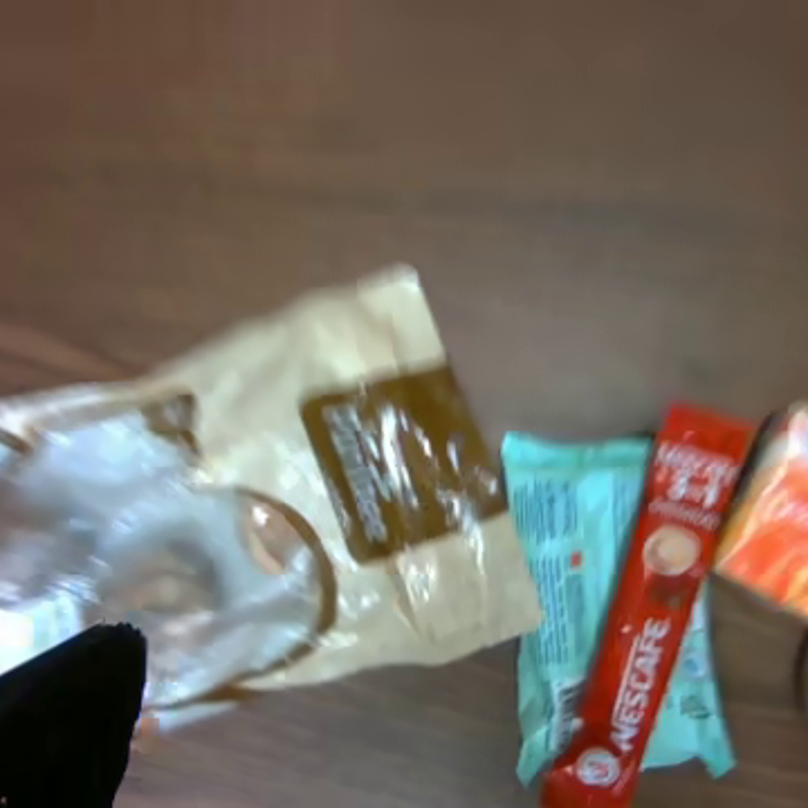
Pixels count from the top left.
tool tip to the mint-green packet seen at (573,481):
18.6 centimetres
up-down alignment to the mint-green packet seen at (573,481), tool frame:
down 7.2 centimetres
